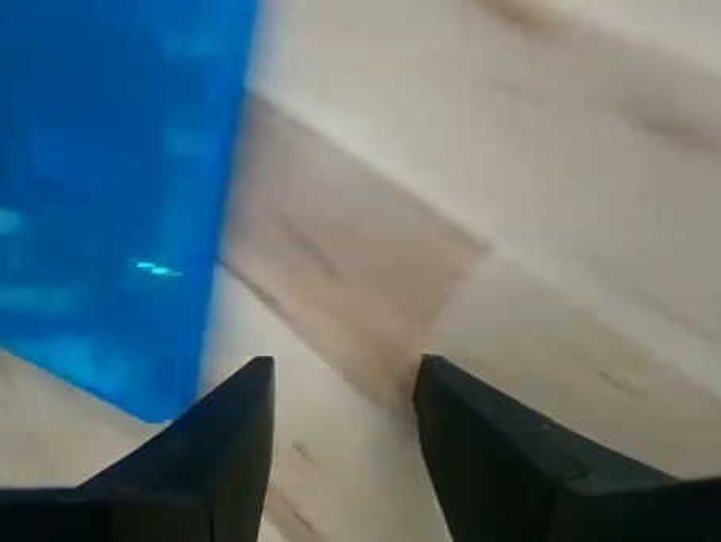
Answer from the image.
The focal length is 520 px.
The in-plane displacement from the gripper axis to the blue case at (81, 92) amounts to 84 mm left and 56 mm up.
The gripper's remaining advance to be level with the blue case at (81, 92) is 86 mm.
